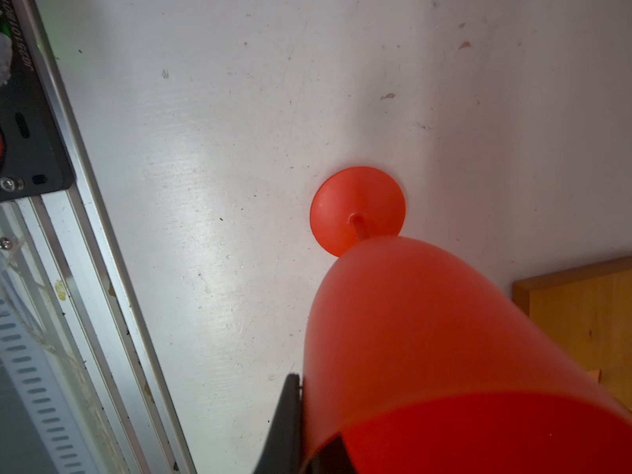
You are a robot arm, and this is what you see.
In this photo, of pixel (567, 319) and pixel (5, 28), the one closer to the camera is pixel (5, 28).
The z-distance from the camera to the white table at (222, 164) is 21 centimeters.
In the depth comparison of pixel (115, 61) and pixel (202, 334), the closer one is pixel (115, 61).
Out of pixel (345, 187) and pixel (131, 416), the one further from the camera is pixel (131, 416).
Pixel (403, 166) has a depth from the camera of 22 centimeters.
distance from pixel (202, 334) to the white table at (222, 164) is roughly 15 centimeters
